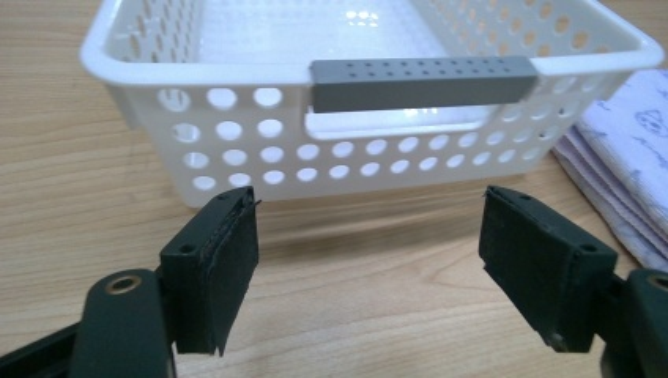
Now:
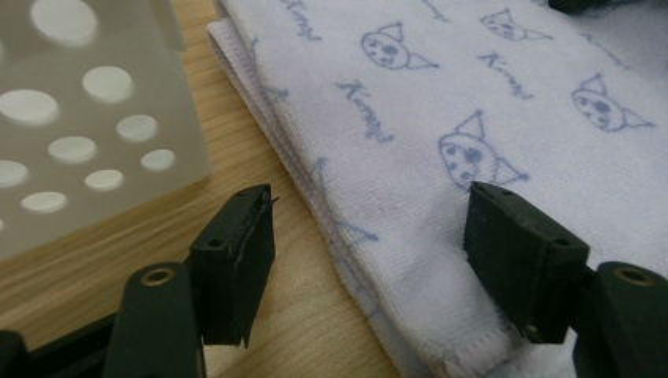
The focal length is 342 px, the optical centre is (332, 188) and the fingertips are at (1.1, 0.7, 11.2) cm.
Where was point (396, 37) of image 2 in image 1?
[657, 118]
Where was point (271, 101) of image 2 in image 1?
[589, 137]
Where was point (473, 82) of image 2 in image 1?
out of view
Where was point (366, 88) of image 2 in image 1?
[649, 142]
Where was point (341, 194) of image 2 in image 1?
[654, 189]
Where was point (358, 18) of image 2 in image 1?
[629, 102]
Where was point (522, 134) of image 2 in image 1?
out of view
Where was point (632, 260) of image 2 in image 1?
out of view
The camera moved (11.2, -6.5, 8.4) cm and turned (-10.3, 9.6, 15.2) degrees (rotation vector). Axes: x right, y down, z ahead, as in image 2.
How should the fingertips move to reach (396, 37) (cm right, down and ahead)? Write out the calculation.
In image 1: (657, 118)
Lens distortion: small
Corrected for the turn = (657, 118) rotated by (10.3, -9.6, -15.2) degrees = (546, -8)
Disparity in x = 546 - 396 = 150 px
Pixels from centre = 546 - 332 = 214 px
Depth = (focal length × move right - pixels from centre × move ahead) / disparity = (342 × 11.2 - 214 × 8.4) / 150 = (3830.4 - 1797.6) / 150 = 2032.8 / 150 = 13.6 cm
Right of the camera = (x - centre x) × depth / focal length = (396 - 332) × 13.6 / 342 = 2.5 cm
Down from the camera = (y - centre y) × depth / focal length = (37 - 188) × 13.6 / 342 = -6.0 cm
Offset = (right, down, depth) - fingertips = (2.5, -6.0, 13.6) - (1.1, 0.7, 11.2) = (1.4, -6.7, 2.4) cm
Between the fingers? no
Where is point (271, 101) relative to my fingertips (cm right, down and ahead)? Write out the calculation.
In image 1: (589, 137)
Lens distortion: small
Corrected for the turn = (589, 137) rotated by (10.3, -9.6, -15.2) degrees = (492, 24)
Disparity in x = 492 - 271 = 221 px
Pixels from centre = 492 - 332 = 160 px
Depth = (focal length × move right - pixels from centre × move ahead) / disparity = (342 × 11.2 - 160 × 8.4) / 221 = (3830.4 - 1344) / 221 = 2486.4 / 221 = 11.3 cm
Right of the camera = (x - centre x) × depth / focal length = (271 - 332) × 11.3 / 342 = -2.0 cm
Down from the camera = (y - centre y) × depth / focal length = (101 - 188) × 11.3 / 342 = -2.9 cm
Offset = (right, down, depth) - fingertips = (-2.0, -2.9, 11.3) - (1.1, 0.7, 11.2) = (-3.1, -3.6, 0.1) cm
Between the fingers? no
